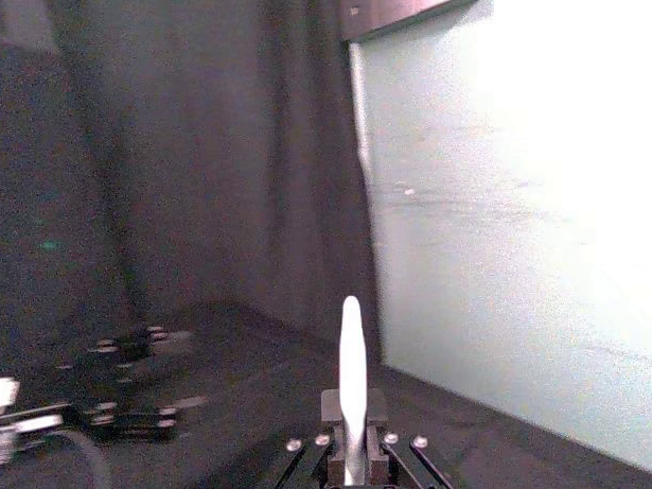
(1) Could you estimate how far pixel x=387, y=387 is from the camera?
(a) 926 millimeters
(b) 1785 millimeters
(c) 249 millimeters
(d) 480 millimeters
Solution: d
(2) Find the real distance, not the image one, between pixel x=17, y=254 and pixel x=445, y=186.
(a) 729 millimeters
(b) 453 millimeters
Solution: a
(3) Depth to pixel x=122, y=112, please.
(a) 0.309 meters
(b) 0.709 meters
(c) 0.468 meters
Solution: b
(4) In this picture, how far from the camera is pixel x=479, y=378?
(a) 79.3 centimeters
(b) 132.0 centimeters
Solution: a
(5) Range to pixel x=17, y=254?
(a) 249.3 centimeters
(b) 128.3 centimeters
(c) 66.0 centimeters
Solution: c
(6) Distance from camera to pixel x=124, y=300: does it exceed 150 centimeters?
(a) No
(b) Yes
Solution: a
